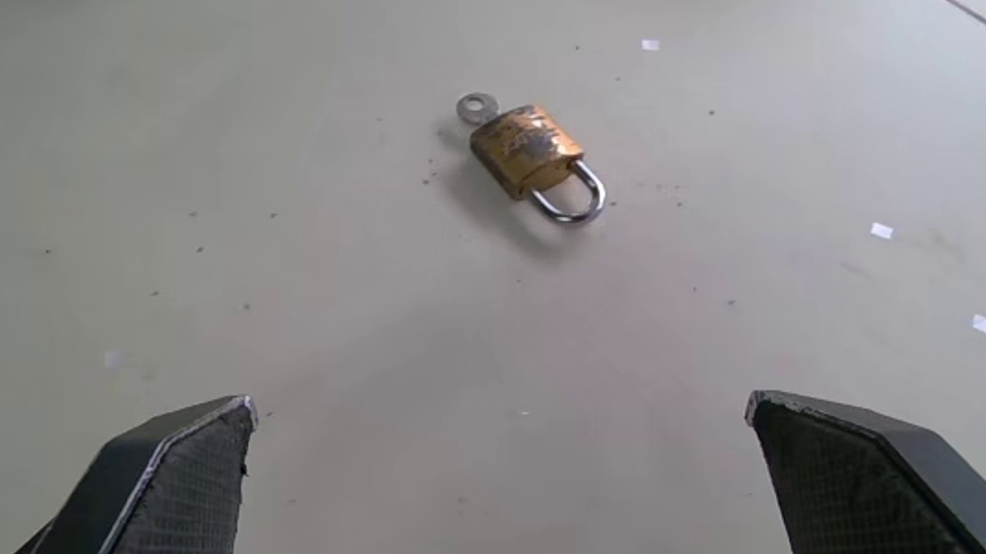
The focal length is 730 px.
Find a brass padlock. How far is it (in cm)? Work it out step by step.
Position in the image: (525, 150)
Endpoints: (502, 185), (559, 127)
Size in pixels = √((559 - 502)² + (185 - 127)²) = 81 px
True size ≈ 2.4 cm
Distance from the camera = focal length · true size / size in pixels = 730 · 2.4 / 81 = 21.6 cm
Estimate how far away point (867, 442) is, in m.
0.07
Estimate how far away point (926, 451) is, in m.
0.07
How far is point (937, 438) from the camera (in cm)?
7.5
